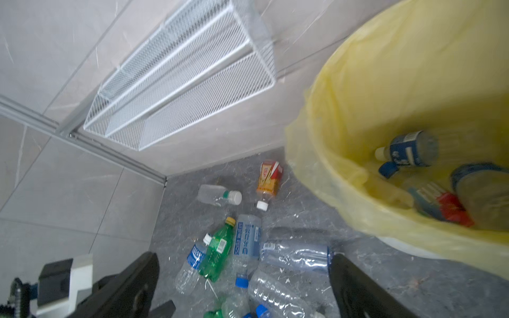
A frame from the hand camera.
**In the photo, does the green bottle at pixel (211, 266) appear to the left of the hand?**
yes

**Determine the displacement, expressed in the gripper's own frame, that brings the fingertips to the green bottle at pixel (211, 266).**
8.3 cm left; 36.7 cm down; 24.4 cm forward

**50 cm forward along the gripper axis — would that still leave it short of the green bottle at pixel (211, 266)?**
no

